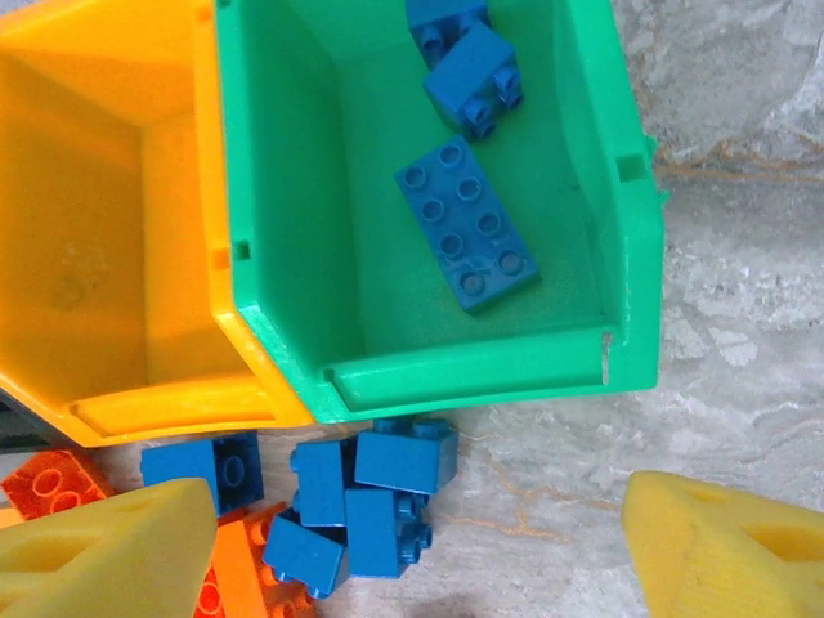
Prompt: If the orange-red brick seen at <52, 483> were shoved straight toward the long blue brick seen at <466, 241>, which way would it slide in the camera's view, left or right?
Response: right

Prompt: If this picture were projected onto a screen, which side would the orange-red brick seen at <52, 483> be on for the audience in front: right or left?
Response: left

